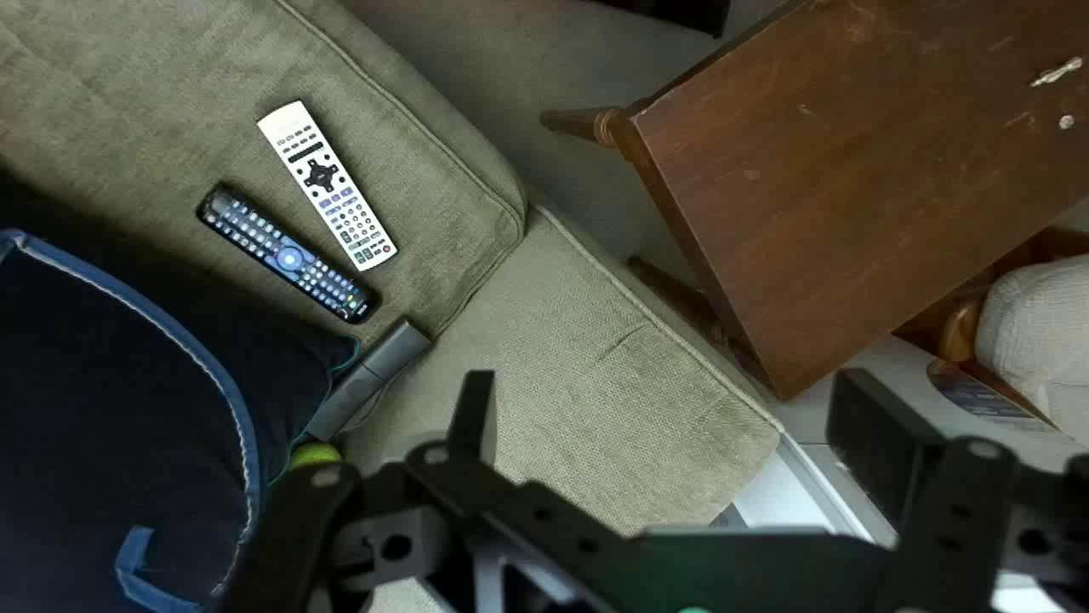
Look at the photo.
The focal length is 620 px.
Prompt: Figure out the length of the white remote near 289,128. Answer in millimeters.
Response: It measures roughly 191 mm.

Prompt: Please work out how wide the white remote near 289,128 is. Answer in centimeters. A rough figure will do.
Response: The white remote near 289,128: about 5 cm.

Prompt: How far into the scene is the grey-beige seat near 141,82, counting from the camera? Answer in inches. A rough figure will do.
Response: Looks like 25 in.

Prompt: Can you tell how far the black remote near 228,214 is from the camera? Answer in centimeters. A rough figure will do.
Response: Close to 66 cm.

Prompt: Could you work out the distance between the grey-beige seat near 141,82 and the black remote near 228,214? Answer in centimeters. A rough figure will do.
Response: Straight line: 15 cm.

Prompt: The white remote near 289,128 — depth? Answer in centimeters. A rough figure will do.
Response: Roughly 65 cm from the viewpoint.

